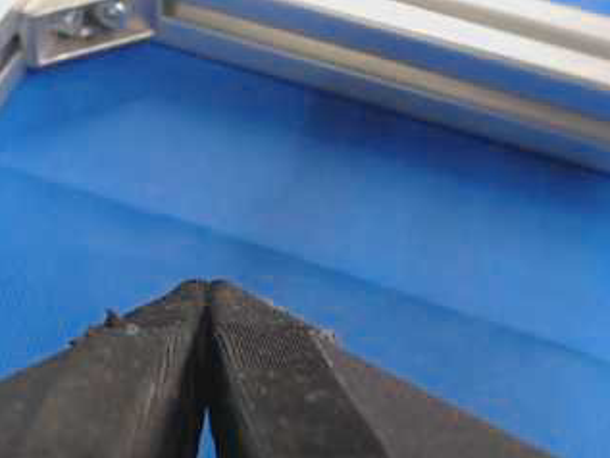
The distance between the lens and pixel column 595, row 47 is 35.8 centimetres.
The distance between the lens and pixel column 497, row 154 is 35.8 centimetres.
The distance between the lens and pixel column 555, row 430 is 29.0 centimetres.
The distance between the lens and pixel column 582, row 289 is 32.4 centimetres.
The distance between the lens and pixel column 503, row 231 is 33.6 centimetres.
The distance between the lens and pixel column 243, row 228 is 32.6 centimetres.
